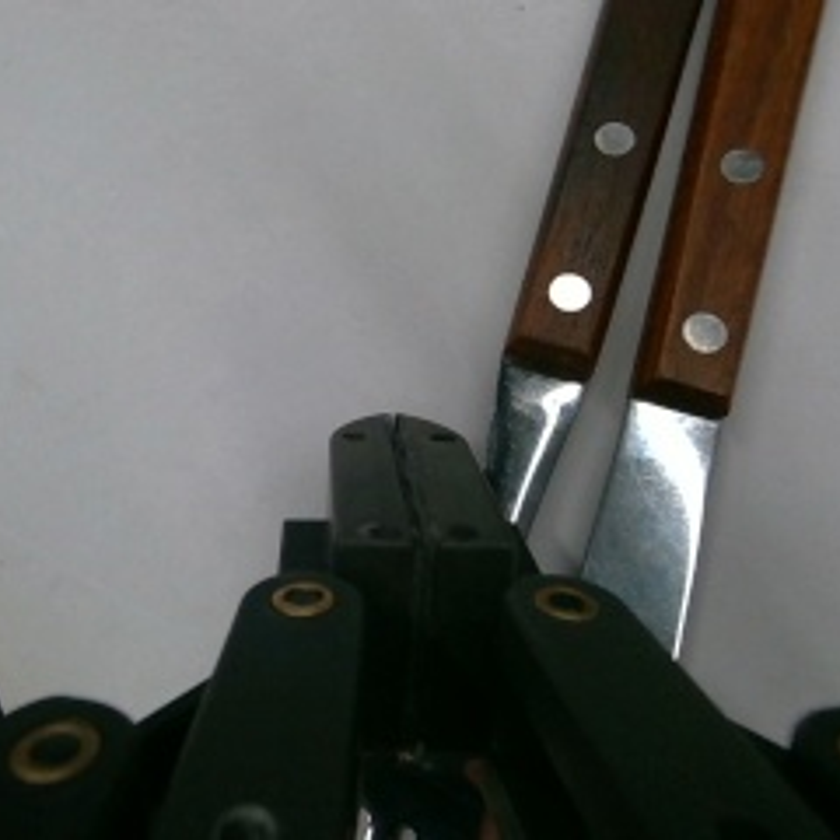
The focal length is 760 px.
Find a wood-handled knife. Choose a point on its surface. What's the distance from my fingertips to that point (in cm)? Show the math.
Where the fingertips would meet: at (374, 464), depth ≈ 11.2 cm
Wood-handled knife: at (645, 526), depth ≈ 10.3 cm
Ahead = object depth − fingertip depth = 10.3 − 11.2 = -0.9 cm
Right of the fingertips ≈ 3.6 cm
Down from the fingertips ≈ 0.8 cm
Distance = √(ahead² + right² + down²) = √((-0.9)² + 3.6² + 0.8²) = 3.8 cm
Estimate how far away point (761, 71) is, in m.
0.110
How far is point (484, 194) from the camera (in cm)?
12.4
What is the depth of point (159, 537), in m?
0.114
